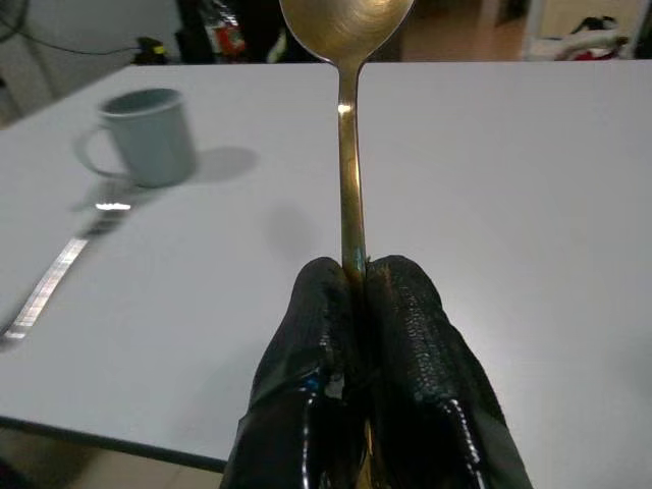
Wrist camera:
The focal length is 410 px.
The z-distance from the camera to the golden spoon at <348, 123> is 12.2 cm.
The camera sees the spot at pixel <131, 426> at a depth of 23.6 cm.
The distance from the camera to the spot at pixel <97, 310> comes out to 30.7 cm.
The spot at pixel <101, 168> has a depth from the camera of 47.9 cm.
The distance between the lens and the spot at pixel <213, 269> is 33.4 cm.
